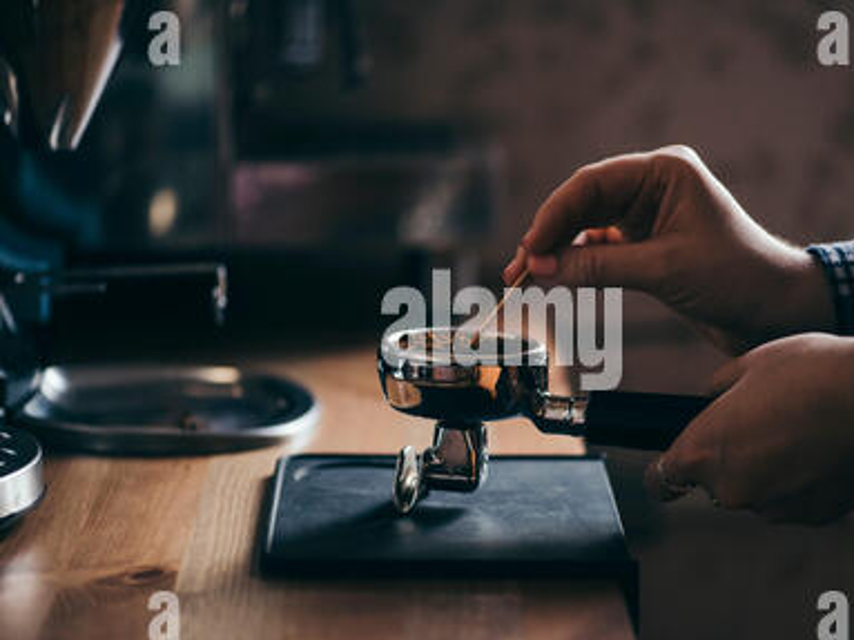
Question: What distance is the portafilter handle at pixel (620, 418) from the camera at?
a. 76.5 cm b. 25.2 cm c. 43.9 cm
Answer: a

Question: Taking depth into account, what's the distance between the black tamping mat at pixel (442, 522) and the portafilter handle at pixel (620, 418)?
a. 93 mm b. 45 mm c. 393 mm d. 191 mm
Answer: a

